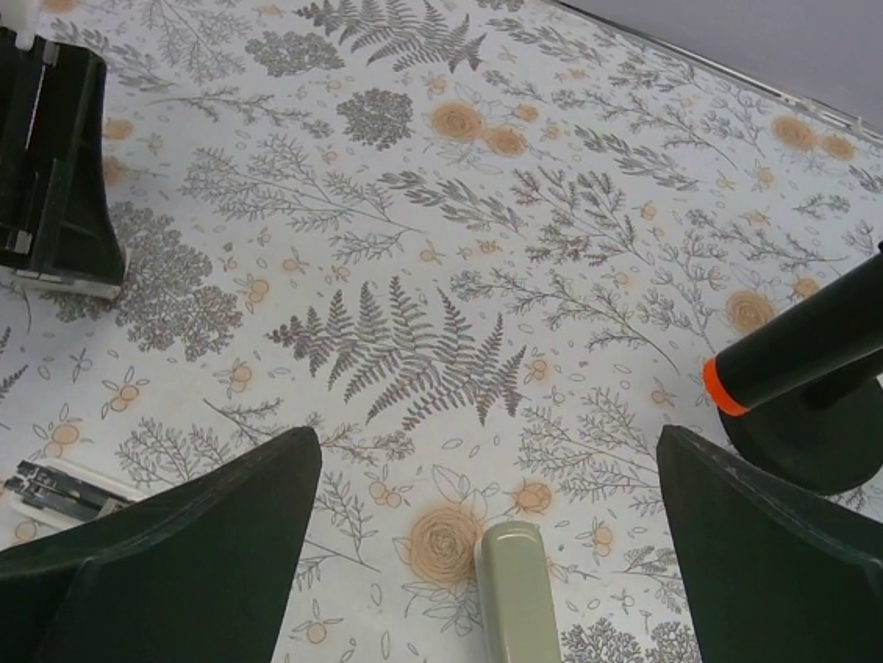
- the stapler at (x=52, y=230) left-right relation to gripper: Left.
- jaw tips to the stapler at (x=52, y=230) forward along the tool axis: 5.1 inches.
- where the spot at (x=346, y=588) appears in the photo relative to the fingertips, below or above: Below.
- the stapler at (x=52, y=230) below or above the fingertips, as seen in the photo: Above.
